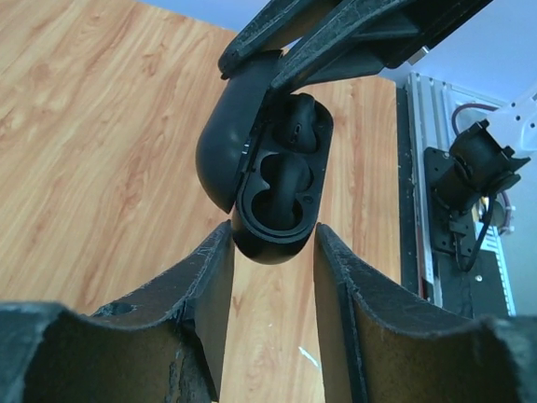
* **the thin white fleck at pixel <307, 355> forward distance from tips along the approach axis (meters):** 0.051
* **the thin white fleck at pixel <307, 355> lateral offset from jaws (meters):** right by 0.034
